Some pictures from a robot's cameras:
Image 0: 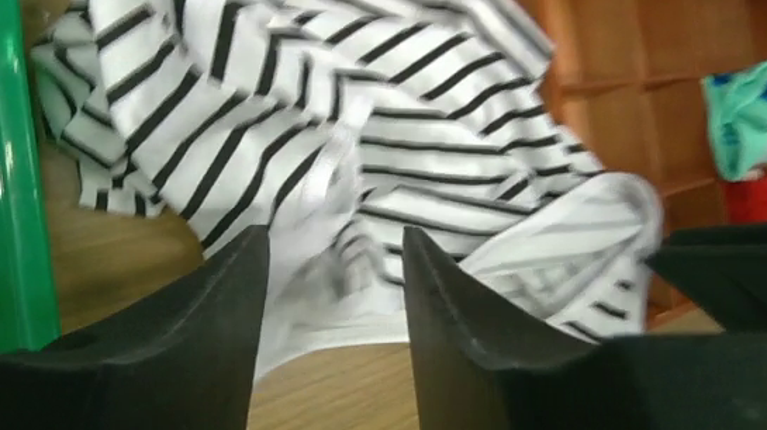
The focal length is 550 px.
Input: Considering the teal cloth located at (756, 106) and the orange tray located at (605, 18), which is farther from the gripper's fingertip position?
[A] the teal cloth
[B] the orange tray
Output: [A]
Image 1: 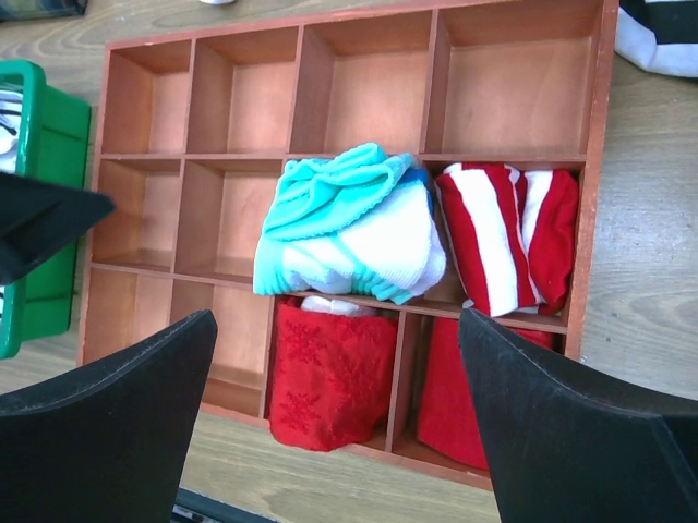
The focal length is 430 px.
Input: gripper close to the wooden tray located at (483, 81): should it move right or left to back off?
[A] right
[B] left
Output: [B]
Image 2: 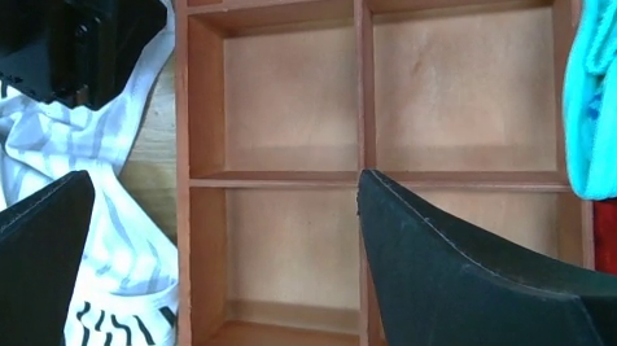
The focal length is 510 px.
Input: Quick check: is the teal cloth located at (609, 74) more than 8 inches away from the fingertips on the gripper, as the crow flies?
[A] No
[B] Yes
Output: [A]
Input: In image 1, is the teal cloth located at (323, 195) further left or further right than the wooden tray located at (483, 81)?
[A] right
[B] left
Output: [B]
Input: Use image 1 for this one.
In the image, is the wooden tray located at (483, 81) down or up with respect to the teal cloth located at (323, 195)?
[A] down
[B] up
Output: [B]
